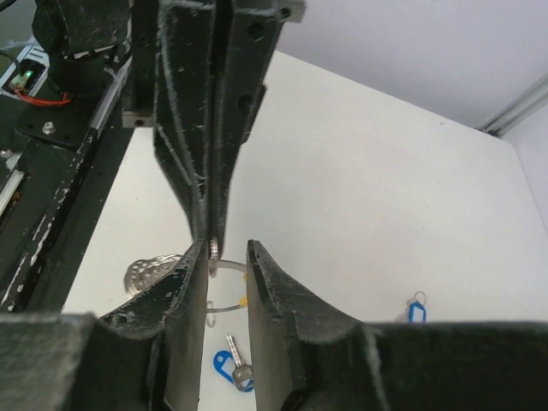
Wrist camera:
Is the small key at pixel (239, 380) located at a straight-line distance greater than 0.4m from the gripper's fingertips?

no

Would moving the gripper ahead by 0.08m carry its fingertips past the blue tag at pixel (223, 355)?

yes

